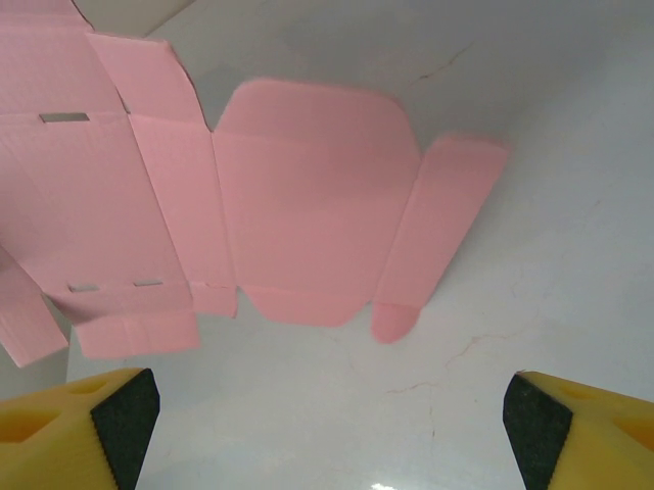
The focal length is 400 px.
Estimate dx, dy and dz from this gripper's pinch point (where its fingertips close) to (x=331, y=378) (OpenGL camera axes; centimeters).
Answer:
(0.4, -8.3, -25.6)

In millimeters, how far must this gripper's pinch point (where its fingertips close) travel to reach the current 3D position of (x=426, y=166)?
136

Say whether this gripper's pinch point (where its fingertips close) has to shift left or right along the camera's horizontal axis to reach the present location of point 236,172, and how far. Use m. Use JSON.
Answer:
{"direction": "left", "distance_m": 0.048}

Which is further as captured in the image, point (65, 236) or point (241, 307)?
point (241, 307)

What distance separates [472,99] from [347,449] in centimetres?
29.6

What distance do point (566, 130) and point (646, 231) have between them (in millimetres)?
78

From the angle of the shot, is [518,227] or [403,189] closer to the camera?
[403,189]

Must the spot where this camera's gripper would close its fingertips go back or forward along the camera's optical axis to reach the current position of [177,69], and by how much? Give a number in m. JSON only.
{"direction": "forward", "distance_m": 0.067}

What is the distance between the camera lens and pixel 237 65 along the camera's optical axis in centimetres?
48.4

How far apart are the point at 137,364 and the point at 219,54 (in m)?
0.430

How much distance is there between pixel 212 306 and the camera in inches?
12.81

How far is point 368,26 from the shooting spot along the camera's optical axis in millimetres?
368

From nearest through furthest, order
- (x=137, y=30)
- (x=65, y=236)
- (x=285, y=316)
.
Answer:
(x=65, y=236)
(x=285, y=316)
(x=137, y=30)

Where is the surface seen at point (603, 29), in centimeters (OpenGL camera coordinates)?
(17.6, 13.7, -25.2)

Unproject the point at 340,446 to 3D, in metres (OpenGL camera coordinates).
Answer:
(0.013, -0.170, -0.337)

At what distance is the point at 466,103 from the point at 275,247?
0.182m

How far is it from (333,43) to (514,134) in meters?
0.206

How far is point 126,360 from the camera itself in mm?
573

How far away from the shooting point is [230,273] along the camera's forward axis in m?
0.285

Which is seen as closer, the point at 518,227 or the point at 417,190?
the point at 417,190

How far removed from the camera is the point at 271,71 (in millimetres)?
444

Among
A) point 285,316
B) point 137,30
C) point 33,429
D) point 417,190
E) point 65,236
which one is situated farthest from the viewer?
point 137,30

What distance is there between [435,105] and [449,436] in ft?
0.818

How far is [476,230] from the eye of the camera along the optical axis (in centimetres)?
28.7

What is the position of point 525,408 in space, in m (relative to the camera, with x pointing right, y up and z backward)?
(0.043, -0.035, -0.085)

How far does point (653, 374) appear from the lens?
219 millimetres

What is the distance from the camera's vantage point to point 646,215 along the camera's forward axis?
22.9 cm
